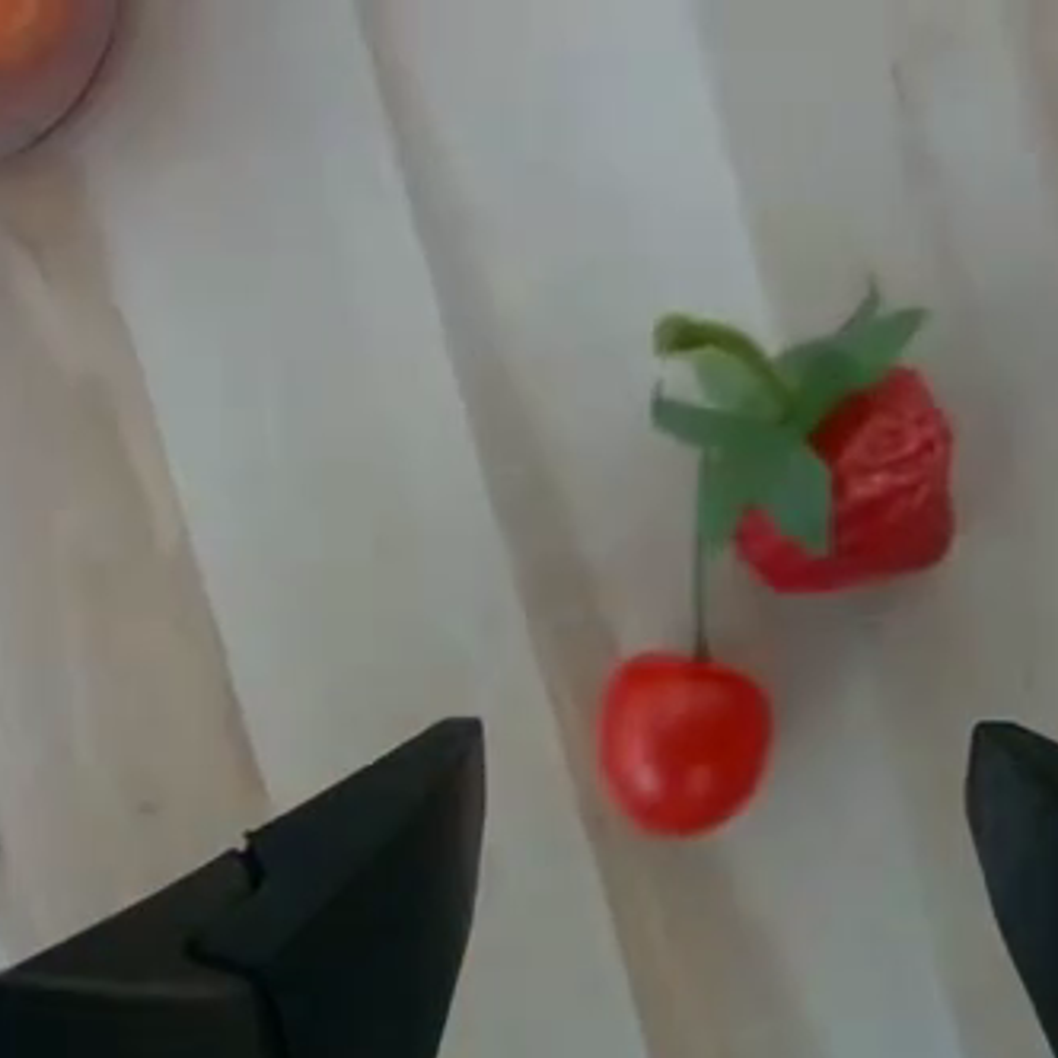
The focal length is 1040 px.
A grasp on the glossy red tomato at 686,705 requires a jaw opening of about 0.9 in.
In camera coordinates, the glossy red tomato at 686,705 has a depth of 5.3 in.
